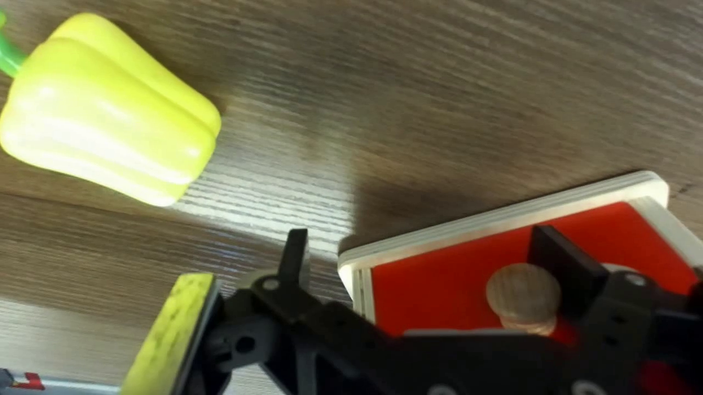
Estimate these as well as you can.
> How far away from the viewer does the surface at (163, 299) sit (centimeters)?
23 cm.
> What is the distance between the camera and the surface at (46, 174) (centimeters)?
I'd say 18 cm.
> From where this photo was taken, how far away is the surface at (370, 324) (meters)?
That's 0.09 m.
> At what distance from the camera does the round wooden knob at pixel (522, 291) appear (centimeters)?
15 cm, roughly.
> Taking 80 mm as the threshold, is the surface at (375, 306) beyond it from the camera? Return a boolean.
True
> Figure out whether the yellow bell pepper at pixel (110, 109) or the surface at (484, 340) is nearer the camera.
Looks like the surface at (484, 340).
